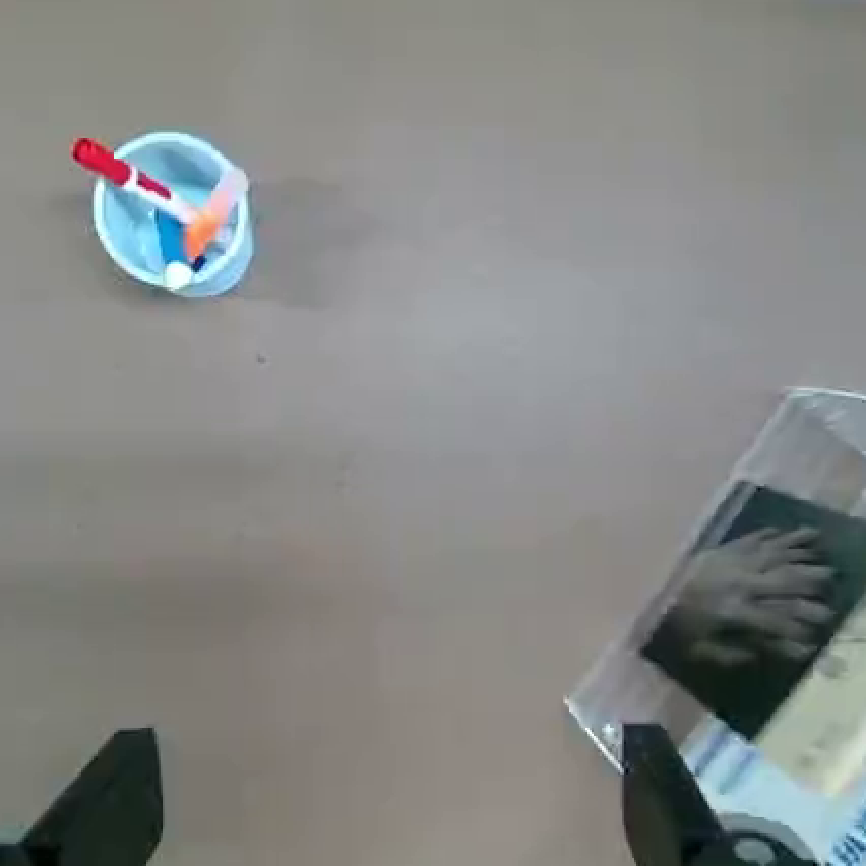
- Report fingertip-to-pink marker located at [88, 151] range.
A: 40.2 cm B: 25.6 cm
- A
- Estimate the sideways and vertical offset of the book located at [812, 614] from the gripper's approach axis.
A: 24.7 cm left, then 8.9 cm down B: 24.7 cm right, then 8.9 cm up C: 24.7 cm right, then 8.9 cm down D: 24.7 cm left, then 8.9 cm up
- C
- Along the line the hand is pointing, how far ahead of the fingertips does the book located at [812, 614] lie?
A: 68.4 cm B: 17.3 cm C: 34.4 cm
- C
